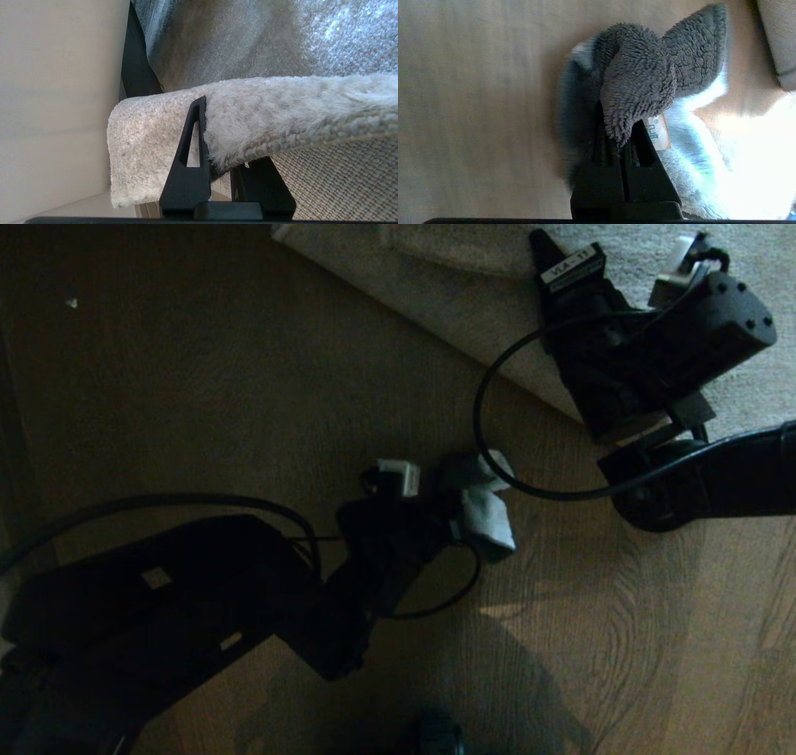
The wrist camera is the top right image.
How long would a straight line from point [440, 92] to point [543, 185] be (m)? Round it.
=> 0.08 metres
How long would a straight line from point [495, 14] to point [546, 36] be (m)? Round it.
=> 0.03 metres
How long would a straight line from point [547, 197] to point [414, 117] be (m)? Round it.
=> 0.08 metres
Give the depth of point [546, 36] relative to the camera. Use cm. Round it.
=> 11 centimetres
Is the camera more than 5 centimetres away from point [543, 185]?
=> yes
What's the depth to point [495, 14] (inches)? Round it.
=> 4 inches
